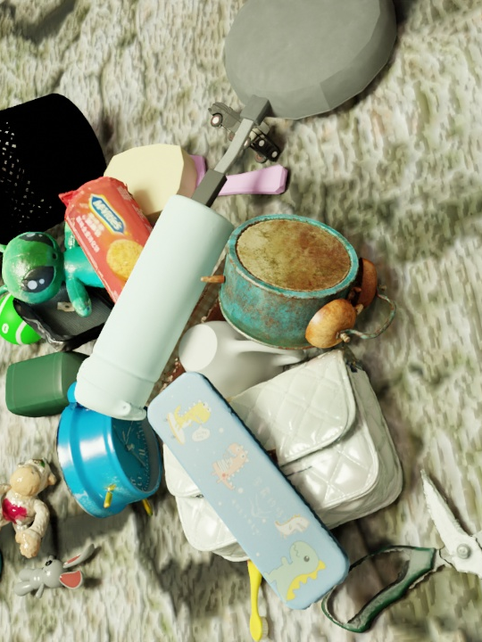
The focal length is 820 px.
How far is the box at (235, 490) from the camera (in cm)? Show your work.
Edges: (166, 387), (326, 593)
Real size: about 20.9 cm
Apparent size = sqrt((326 - 166)^2 + (593 - 387)^2) = 261 px
Distance from the camera = focal length * real size / apparent size = 820 * 20.9 / 261 = 65.7 cm
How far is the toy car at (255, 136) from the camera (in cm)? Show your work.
Edges: (211, 106), (278, 158)
Real size: about 8.9 cm
Apparent size = sqrt((278 - 211)^2 + (158 - 106)^2) = 85 px
Distance from the camera = focal length * real size / apparent size = 820 * 8.9 / 85 = 85.9 cm
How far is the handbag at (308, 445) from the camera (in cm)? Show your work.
Edges: (169, 491), (382, 412)
Real size: about 19.6 cm
Apparent size = sqrt((382 - 169)^2 + (491 - 412)^2) = 227 px
Distance from the camera = focal length * real size / apparent size = 820 * 19.6 / 227 = 70.8 cm
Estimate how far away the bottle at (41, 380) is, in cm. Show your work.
Edges: (5, 380), (76, 380)
Real size: about 7.8 cm
Apparent size = 76 - 5 = 71 px
Distance from the camera = focal length * real size / apparent size = 820 * 7.8 / 71 = 90.1 cm
